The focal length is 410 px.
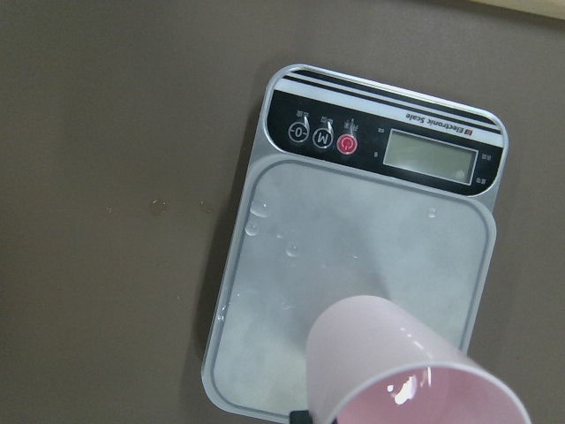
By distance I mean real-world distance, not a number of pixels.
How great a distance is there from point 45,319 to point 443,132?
27.0 centimetres

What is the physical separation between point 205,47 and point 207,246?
124 millimetres

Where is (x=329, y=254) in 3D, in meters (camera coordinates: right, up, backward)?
(0.026, -0.022, -0.224)

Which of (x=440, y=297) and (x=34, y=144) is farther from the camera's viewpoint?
(x=34, y=144)

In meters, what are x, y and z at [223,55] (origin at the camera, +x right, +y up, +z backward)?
(-0.036, 0.098, -0.253)

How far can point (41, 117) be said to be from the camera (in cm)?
25.0

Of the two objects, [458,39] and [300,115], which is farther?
[458,39]

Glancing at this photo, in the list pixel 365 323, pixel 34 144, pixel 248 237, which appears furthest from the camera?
pixel 34 144

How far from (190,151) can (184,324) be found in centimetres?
11.0

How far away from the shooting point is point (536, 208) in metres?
0.268

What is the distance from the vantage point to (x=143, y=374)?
0.862ft

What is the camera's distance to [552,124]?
0.871 feet

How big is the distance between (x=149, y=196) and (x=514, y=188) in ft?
0.767

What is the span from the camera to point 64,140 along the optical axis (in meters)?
0.252

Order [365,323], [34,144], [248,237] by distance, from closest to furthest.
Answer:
[365,323] → [248,237] → [34,144]

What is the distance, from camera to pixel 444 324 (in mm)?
231

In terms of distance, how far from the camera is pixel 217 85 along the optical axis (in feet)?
0.834

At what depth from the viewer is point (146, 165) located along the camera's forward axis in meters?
0.255

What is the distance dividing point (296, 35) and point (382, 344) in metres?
0.189

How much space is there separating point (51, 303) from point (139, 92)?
0.469 ft

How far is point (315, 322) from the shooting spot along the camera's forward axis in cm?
22.4

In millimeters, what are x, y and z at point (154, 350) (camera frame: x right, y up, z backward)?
(-82, -87, -262)
